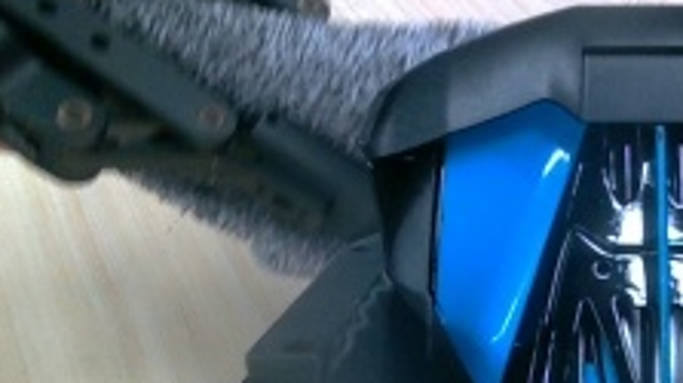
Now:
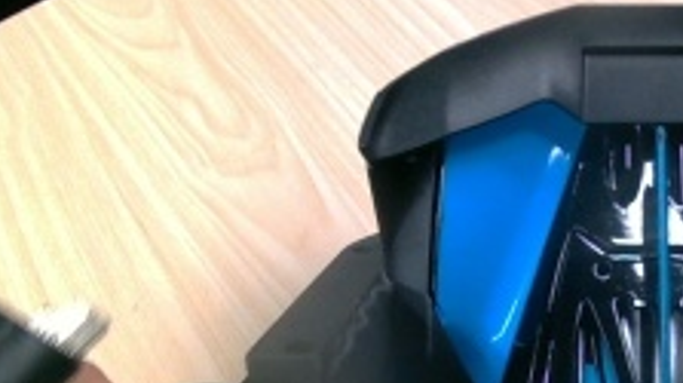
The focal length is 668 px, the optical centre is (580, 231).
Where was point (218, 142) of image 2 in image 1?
hidden
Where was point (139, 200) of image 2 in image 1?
hidden
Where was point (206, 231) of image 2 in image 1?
hidden
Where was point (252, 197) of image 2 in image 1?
hidden
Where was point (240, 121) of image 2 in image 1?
hidden
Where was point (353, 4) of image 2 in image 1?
out of view
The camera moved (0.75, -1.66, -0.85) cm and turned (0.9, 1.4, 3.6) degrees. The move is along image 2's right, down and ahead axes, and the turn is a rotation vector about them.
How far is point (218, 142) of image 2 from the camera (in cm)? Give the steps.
Match in image 1: hidden, so can't triangulate
Estimated depth ≈ 32.6 cm
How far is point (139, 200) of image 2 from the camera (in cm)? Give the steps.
Match in image 1: hidden, so can't triangulate
Estimated depth ≈ 31.2 cm
